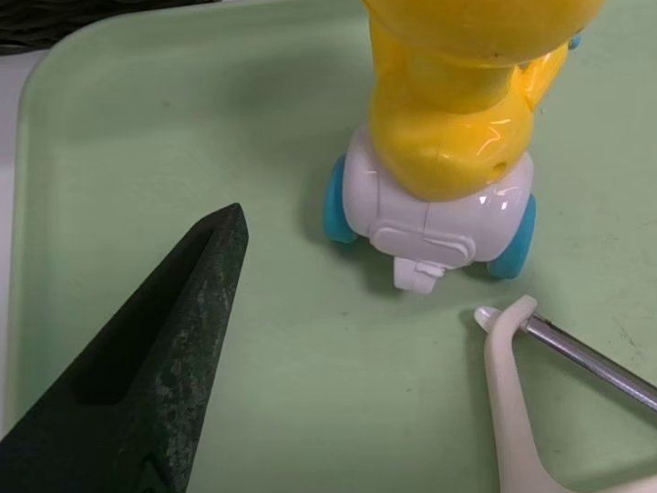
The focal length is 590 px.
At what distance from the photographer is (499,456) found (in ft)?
0.450

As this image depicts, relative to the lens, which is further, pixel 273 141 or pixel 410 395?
pixel 273 141

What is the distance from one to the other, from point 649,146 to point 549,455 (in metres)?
0.111

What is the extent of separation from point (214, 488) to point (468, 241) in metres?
0.086

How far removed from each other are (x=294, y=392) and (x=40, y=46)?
0.154m

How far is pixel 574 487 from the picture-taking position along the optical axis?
140mm

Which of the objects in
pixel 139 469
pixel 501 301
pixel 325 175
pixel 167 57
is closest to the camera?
pixel 139 469

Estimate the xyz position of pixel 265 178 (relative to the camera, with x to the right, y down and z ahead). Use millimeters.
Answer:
(-19, -21, 189)

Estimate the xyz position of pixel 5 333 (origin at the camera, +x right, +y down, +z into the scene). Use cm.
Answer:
(-8.6, 2.3, 17.2)

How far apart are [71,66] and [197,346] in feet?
0.471

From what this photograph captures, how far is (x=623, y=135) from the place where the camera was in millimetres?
189

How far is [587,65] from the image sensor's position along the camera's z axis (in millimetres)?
205

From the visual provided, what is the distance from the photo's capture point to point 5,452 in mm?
74

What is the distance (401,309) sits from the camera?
166 mm

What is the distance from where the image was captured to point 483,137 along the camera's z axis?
0.431 ft

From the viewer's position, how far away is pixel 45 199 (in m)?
0.187

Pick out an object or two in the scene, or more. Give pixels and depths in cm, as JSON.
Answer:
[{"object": "white peeler", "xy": [535, 457], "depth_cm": 13.2}, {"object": "yellow duck toy", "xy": [462, 94], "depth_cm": 12.5}]

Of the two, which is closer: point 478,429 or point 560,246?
point 478,429
